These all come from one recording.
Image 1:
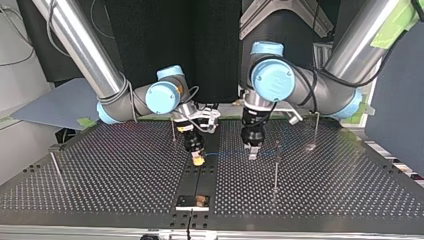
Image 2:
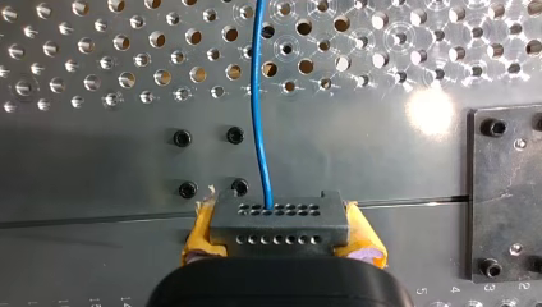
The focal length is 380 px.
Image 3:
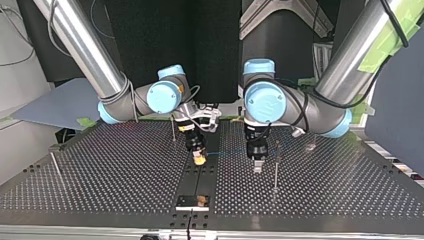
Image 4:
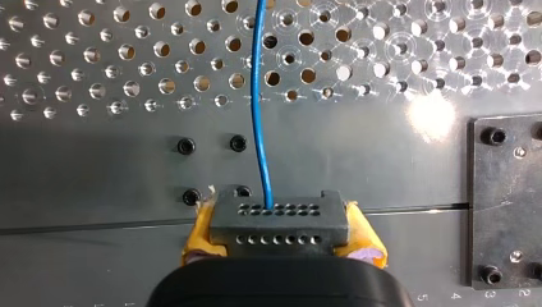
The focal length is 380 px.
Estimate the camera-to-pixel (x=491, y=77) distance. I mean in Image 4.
I'd estimate 21.0 cm.
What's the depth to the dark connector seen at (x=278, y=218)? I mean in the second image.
It's about 11.5 cm away.
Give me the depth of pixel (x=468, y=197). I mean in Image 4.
About 22.2 cm from the camera.
